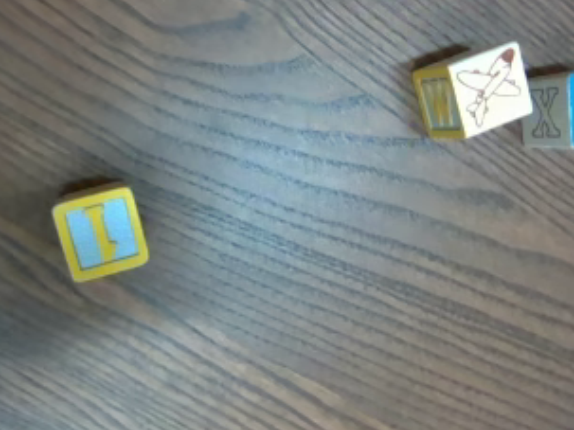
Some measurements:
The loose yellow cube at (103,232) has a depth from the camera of 218 mm.
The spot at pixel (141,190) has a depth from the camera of 250 mm.
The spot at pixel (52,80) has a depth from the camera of 235 mm.
